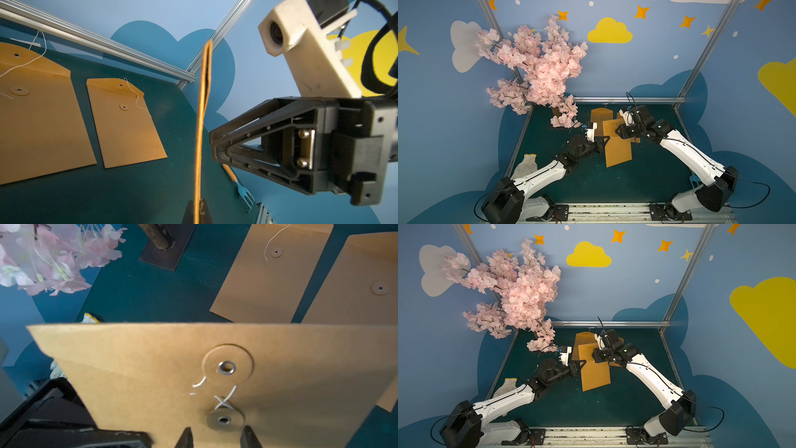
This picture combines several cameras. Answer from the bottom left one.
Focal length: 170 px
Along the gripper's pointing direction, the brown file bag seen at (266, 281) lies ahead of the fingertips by 0.32 m.
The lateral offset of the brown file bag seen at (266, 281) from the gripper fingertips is 0.11 m right.
